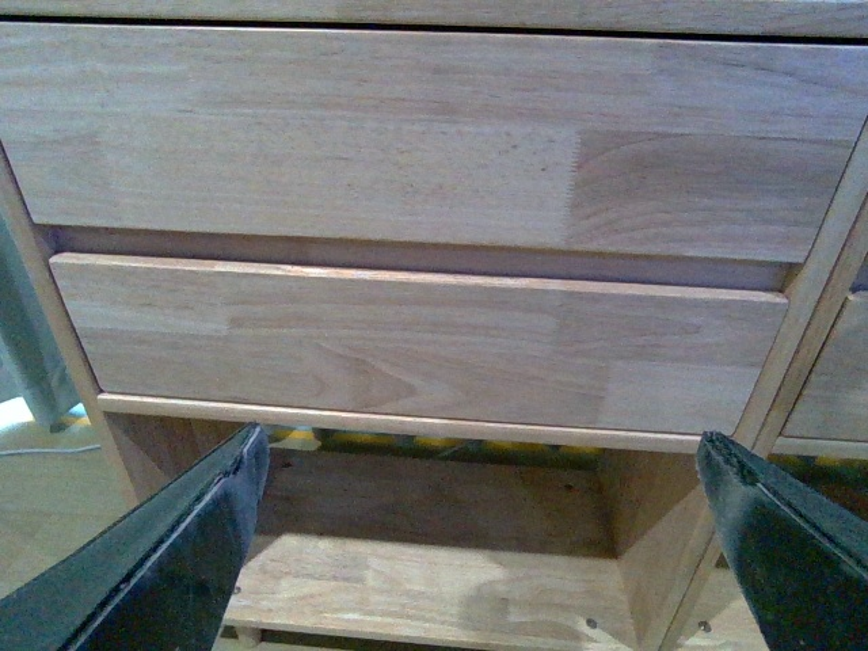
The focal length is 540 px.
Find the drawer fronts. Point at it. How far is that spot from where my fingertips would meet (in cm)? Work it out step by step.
Where the fingertips would meet: at (480, 447), depth ≈ 10.2 cm
Drawer fronts: at (406, 341), depth ≈ 41.9 cm
Ahead = object depth - fingertip depth = 41.9 - 10.2 = 31.7 cm
Right of the fingertips ≈ -3.0 cm
Down from the fingertips ≈ -1.5 cm
Total distance = √(ahead² + right² + down²) = √(31.7² + (-3.0)² + (-1.5)²) = 31.9 cm
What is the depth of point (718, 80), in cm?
30.3
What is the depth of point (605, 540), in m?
0.755
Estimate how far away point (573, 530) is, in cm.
77.0
